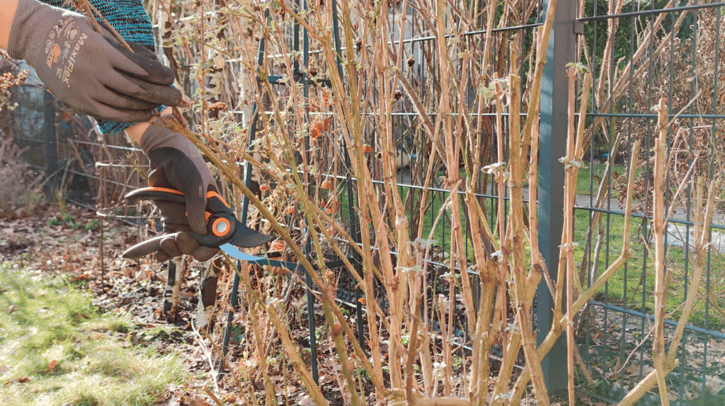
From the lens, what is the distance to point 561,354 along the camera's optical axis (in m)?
3.03

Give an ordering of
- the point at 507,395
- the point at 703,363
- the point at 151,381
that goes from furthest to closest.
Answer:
the point at 151,381 > the point at 703,363 > the point at 507,395

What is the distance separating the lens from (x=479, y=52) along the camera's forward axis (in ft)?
11.9

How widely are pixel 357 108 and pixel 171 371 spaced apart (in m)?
2.53

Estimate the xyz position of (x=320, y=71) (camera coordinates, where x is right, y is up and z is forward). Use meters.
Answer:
(-0.28, 0.89, 4.14)

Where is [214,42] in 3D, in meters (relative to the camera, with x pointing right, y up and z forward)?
(-0.61, 0.66, 2.54)

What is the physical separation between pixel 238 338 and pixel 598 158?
10.2 metres

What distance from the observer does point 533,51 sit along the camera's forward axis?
3506 mm

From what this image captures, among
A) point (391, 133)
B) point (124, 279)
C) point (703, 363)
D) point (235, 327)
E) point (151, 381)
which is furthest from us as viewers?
point (124, 279)

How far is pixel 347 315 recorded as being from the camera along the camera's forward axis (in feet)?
14.5

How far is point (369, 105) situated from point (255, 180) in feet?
3.41

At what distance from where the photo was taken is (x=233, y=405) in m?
2.89

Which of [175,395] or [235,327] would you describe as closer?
[175,395]

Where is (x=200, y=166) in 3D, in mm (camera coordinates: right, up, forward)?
(-512, 115, 1937)

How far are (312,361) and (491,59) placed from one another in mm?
2061

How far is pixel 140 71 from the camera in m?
1.38

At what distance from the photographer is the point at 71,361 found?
12.2 ft

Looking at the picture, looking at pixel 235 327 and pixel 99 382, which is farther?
pixel 235 327

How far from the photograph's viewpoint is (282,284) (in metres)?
3.98

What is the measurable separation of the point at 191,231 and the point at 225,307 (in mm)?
2272

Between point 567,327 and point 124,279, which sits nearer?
point 567,327

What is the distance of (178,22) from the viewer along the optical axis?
441 centimetres

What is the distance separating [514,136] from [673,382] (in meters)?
2.69
